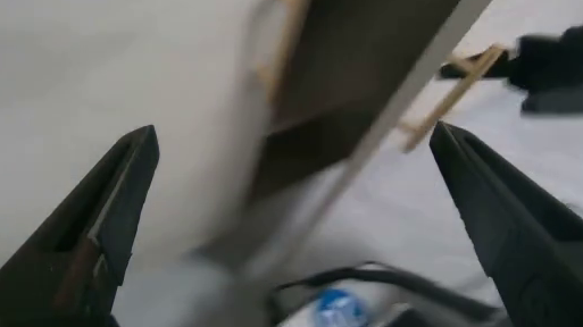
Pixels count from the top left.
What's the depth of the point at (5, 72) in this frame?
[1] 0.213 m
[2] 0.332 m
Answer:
1
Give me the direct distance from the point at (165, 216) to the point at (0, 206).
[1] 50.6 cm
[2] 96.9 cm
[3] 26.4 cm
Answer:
3
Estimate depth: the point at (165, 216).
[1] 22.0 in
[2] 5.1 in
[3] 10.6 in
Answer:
1
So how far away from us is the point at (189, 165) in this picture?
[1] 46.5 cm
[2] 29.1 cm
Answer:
1
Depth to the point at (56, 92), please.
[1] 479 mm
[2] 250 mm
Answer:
2
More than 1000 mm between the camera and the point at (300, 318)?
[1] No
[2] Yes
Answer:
1
